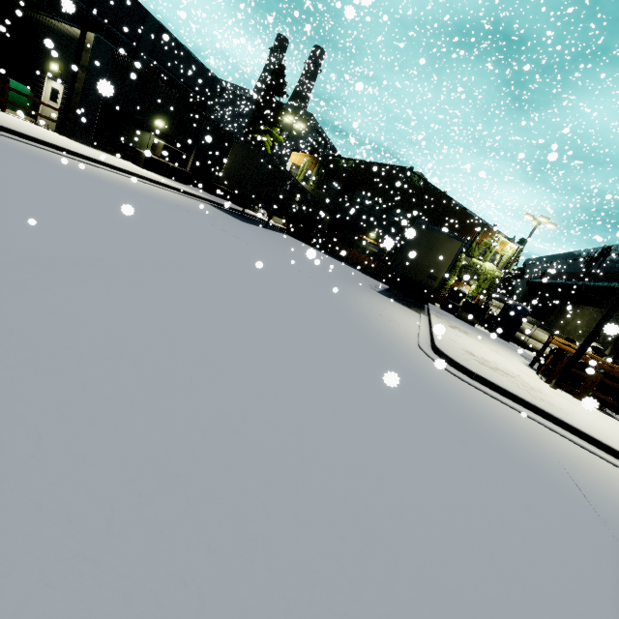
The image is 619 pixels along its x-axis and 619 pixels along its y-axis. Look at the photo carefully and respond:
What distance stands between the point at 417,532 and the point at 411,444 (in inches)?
50.6

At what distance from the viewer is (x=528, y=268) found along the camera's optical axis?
1857 inches

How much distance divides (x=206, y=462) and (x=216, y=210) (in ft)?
60.1

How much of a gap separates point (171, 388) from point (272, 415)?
37.9 inches

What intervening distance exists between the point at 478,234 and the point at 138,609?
32.3m

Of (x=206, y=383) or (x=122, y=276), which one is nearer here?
(x=206, y=383)

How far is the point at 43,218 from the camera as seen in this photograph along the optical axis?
5.11 metres

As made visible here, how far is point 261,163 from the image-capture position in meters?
18.4

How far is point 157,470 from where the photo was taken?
2.00m

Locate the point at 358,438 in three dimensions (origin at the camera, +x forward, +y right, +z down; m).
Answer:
(3.31, 0.52, 1.38)

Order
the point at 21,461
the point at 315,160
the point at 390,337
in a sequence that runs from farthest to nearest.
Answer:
the point at 315,160 → the point at 390,337 → the point at 21,461

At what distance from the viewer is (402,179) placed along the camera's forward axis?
98.0 ft

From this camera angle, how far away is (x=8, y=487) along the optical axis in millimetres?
1563

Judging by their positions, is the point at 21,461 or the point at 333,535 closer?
the point at 21,461

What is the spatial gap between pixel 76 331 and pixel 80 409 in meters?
1.07

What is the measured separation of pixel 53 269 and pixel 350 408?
399 centimetres

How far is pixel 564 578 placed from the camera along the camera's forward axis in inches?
109

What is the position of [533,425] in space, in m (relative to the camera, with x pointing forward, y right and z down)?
(6.78, 4.90, 2.53)

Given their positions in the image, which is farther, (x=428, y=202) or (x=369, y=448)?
(x=428, y=202)

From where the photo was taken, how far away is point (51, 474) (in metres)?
1.71

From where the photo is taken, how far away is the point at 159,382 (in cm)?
275

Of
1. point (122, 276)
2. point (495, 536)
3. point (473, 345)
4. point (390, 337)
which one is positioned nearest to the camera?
point (495, 536)

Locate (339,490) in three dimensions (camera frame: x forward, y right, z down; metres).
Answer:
(2.52, 0.25, 1.48)
